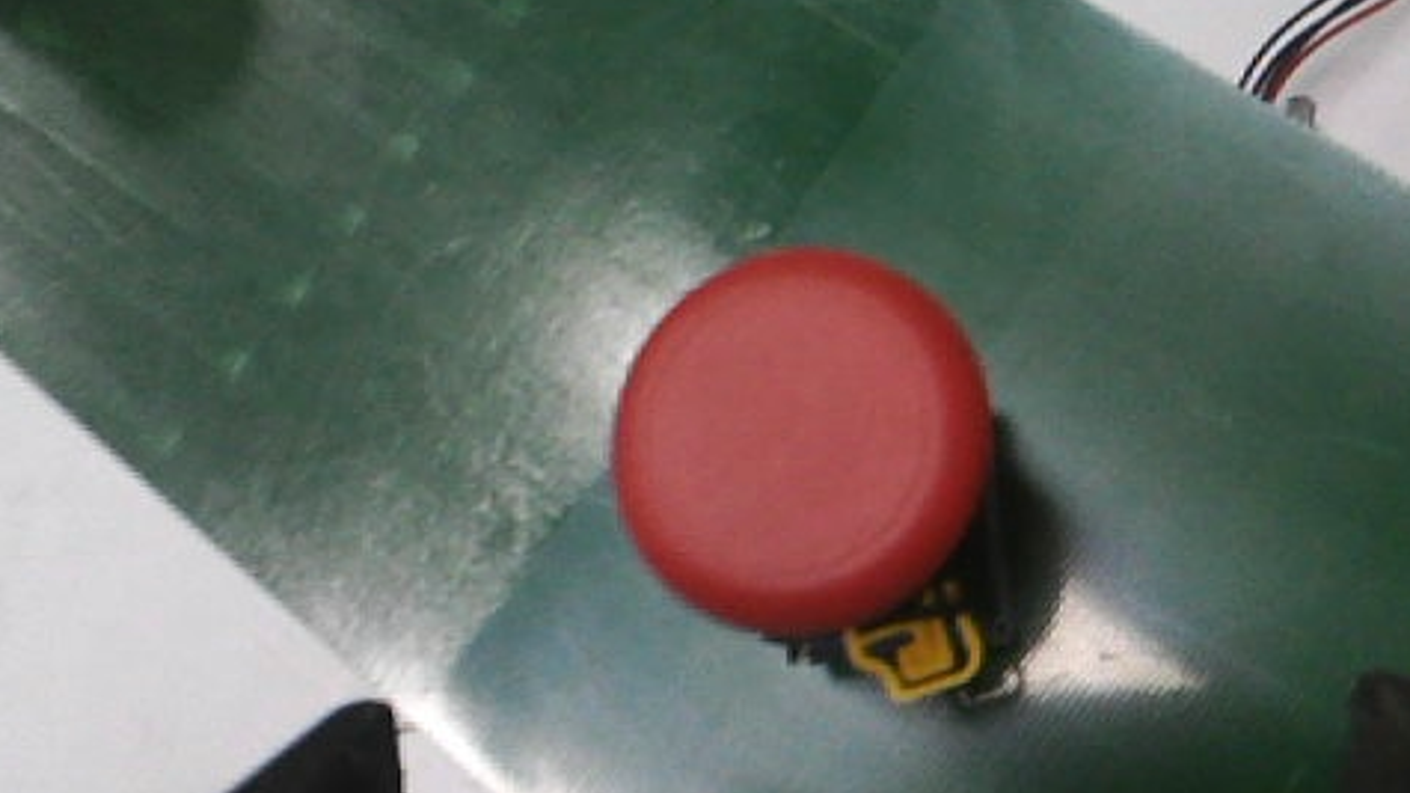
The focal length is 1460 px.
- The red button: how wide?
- 0.039 m
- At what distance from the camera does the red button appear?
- 0.149 m
